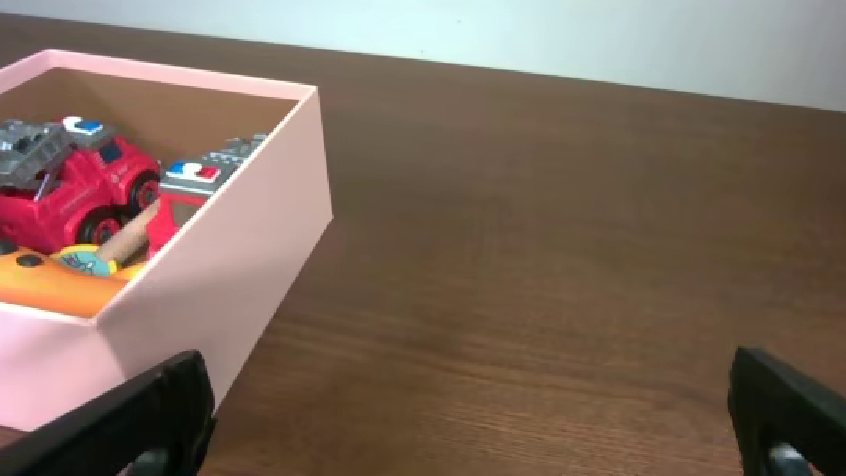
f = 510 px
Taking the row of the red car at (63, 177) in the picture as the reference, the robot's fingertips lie below it.
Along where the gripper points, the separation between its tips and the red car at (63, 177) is 20 centimeters.
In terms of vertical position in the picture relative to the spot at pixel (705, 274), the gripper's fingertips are further down.
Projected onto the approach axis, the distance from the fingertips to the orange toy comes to 12 centimeters.
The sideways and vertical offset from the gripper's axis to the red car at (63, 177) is 23 centimeters left and 4 centimeters down.
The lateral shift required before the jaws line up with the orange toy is 20 centimeters left.
